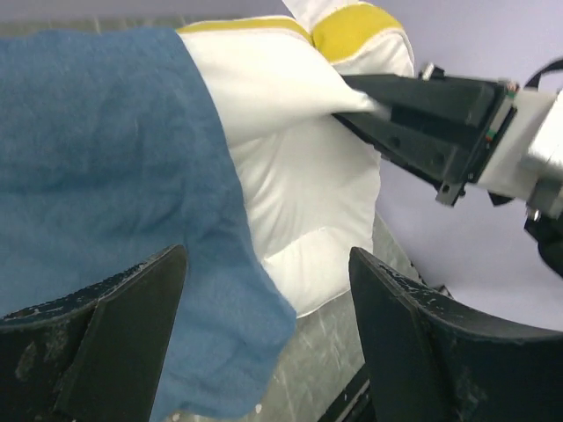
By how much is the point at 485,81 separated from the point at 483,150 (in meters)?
0.039

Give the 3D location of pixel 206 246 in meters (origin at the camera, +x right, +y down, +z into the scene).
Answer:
(-0.056, 0.025, 0.260)

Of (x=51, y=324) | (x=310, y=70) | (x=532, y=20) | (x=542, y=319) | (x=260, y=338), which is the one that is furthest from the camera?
(x=542, y=319)

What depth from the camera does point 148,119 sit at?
0.596 feet

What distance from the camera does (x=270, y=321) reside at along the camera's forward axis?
0.318 metres

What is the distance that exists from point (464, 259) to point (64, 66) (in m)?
0.718

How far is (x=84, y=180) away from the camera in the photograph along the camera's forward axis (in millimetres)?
197

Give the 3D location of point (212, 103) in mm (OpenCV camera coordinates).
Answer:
(-38, -62, 194)

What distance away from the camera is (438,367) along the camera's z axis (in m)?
0.072

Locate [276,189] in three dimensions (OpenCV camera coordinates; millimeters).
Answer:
(-3, -19, 281)

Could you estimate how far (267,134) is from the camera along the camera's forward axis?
0.245 meters

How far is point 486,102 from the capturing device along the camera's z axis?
0.616 feet

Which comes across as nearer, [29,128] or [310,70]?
[29,128]

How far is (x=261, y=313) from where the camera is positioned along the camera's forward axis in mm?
309

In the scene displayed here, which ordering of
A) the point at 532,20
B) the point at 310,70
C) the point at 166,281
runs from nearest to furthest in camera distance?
the point at 166,281 < the point at 310,70 < the point at 532,20

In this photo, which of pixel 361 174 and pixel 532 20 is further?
pixel 532 20

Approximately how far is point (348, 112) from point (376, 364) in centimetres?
17.4

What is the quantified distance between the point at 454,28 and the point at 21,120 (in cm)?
60.5

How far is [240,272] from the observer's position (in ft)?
0.938

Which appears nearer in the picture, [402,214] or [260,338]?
[260,338]

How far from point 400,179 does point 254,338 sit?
1.678ft

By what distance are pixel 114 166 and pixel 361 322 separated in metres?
0.155

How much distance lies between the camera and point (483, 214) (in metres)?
0.619
